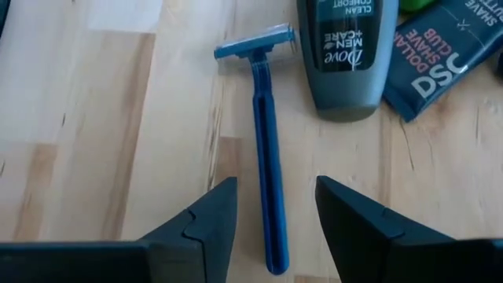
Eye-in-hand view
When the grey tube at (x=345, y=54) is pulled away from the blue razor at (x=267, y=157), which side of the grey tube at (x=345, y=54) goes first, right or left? right
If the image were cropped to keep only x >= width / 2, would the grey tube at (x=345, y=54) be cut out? no
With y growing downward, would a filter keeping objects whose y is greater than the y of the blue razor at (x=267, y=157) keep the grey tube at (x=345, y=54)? no
